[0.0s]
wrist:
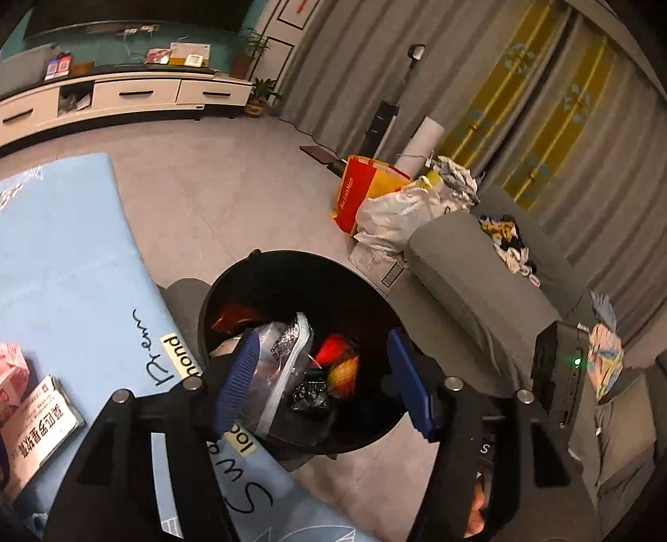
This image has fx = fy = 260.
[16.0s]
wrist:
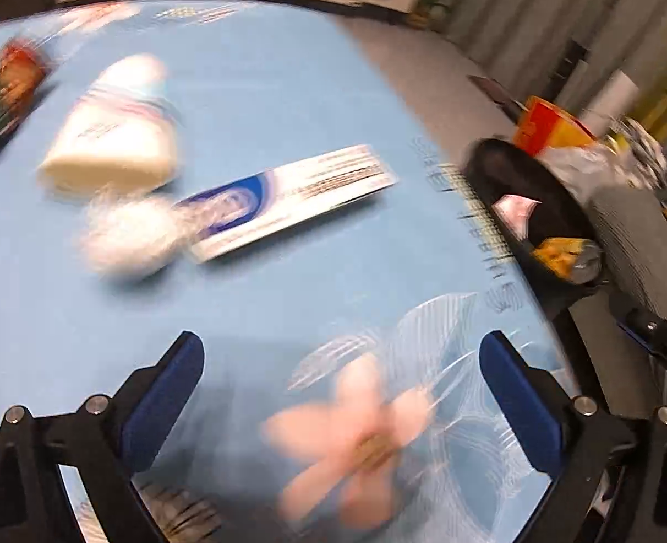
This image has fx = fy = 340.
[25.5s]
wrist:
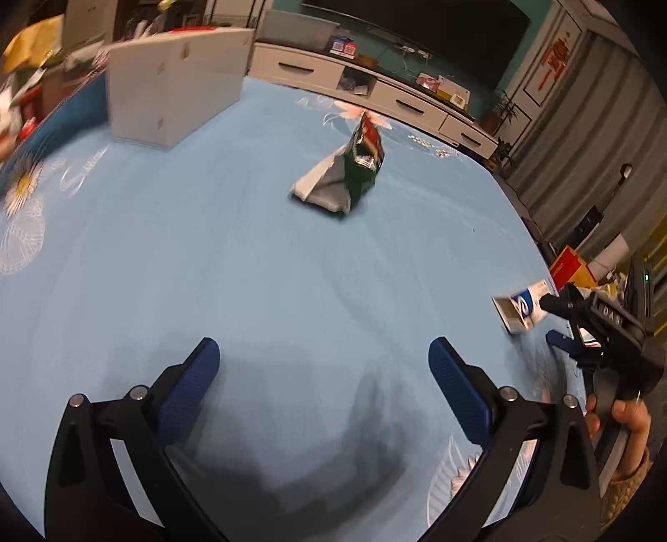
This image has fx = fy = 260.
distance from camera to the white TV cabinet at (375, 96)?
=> ~1.427 metres
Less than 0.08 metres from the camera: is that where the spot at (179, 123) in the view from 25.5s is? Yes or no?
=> No
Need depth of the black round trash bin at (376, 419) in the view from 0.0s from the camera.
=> ~0.215 metres
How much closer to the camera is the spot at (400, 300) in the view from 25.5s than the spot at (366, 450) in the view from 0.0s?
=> 0.381 metres
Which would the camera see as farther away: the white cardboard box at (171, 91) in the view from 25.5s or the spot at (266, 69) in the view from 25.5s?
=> The spot at (266, 69) in the view from 25.5s
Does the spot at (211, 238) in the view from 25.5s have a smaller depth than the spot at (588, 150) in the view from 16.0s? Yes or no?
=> Yes
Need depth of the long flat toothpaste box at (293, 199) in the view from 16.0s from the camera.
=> ~0.188 metres
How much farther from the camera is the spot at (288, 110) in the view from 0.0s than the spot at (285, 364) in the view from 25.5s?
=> 1.997 metres
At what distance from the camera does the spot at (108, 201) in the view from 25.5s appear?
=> ~0.147 metres
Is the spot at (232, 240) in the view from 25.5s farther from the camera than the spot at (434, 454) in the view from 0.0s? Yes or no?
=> No
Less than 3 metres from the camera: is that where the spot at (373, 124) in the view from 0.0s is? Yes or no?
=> Yes
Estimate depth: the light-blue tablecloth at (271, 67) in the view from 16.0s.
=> ~0.292 metres
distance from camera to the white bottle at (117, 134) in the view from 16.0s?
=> ~0.149 metres
